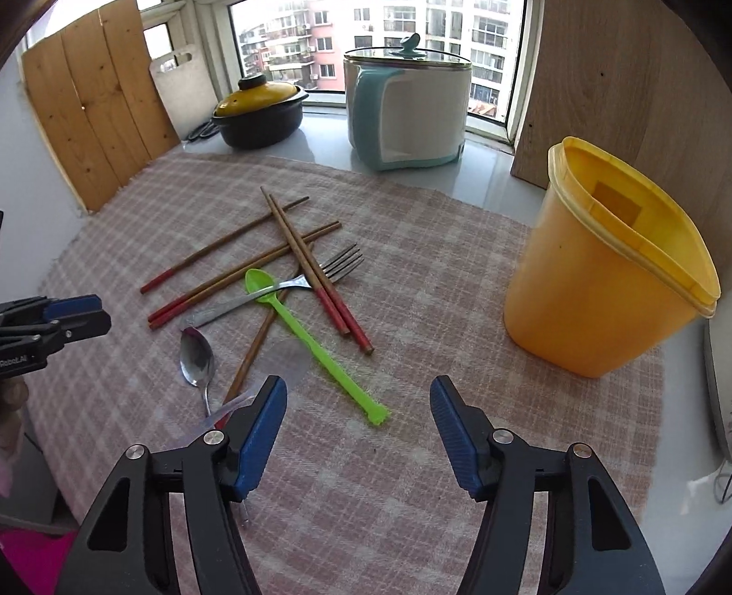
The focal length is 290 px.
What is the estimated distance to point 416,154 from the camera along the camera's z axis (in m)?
0.327

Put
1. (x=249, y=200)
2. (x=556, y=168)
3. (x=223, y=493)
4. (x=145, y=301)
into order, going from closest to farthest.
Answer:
1. (x=223, y=493)
2. (x=556, y=168)
3. (x=145, y=301)
4. (x=249, y=200)

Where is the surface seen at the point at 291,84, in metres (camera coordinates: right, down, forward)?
(-0.126, -0.373, 0.388)

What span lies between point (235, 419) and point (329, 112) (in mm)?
587

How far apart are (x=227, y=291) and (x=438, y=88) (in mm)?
314

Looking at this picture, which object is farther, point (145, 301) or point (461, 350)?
point (145, 301)

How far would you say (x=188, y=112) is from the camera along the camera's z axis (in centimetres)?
47.3

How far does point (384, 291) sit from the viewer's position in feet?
0.795

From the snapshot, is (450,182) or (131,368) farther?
(450,182)

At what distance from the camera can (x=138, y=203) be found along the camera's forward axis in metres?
0.360

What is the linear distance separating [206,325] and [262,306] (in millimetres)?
57

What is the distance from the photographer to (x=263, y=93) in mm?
353

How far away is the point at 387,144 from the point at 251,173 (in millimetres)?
197

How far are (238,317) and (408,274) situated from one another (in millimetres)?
154

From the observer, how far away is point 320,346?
0.216 m

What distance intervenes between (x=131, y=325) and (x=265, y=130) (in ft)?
1.150

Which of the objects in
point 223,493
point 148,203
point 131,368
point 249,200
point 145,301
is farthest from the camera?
point 148,203

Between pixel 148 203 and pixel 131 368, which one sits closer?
pixel 131 368

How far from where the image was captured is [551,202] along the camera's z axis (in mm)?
132

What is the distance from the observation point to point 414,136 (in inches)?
11.97

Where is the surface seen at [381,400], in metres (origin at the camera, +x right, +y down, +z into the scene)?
(0.011, 0.072, 0.192)

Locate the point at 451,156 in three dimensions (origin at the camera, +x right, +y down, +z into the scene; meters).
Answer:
(0.116, -0.191, 0.345)

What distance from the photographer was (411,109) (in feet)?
0.900
